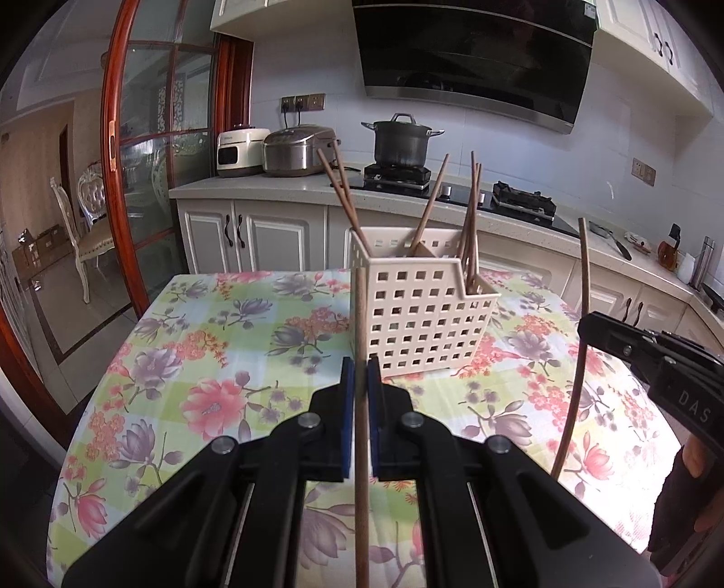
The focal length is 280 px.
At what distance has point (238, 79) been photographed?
1115mm

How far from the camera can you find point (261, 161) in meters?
1.089

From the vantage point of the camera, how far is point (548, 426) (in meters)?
0.241

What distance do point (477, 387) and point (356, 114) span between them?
50.83 inches

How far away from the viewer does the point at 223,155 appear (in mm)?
1029

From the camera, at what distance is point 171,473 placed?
0.571 feet

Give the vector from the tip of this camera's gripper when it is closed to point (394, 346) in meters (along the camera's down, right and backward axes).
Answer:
(0.015, 0.034, -0.147)

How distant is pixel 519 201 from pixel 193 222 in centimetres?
127.1

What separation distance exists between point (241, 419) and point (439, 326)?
222mm

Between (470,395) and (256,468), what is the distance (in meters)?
0.278

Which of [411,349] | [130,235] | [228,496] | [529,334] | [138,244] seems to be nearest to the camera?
[228,496]

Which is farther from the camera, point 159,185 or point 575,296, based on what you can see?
point 159,185

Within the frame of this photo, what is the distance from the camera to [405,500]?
0.187 m

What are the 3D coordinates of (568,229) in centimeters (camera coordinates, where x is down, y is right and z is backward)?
(-21.0, 63.4, -66.2)

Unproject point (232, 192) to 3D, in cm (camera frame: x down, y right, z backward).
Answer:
(-37.3, -45.1, -86.2)

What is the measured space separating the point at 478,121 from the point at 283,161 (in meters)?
0.853

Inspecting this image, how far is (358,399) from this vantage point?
0.399 feet

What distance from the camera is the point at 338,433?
78 mm

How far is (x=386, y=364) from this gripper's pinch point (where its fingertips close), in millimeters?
172

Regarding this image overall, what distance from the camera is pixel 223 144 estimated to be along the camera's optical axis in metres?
1.003

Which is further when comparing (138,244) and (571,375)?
(138,244)

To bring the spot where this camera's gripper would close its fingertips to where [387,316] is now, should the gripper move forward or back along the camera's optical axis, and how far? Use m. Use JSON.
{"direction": "forward", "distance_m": 0.123}

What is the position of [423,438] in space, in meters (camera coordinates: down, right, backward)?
(0.040, 0.018, -0.071)

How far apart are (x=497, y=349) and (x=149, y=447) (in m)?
0.446

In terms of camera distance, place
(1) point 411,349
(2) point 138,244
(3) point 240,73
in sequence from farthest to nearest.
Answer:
1. (3) point 240,73
2. (2) point 138,244
3. (1) point 411,349

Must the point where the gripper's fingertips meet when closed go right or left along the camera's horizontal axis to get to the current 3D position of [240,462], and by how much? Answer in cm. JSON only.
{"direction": "left", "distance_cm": 3.4}
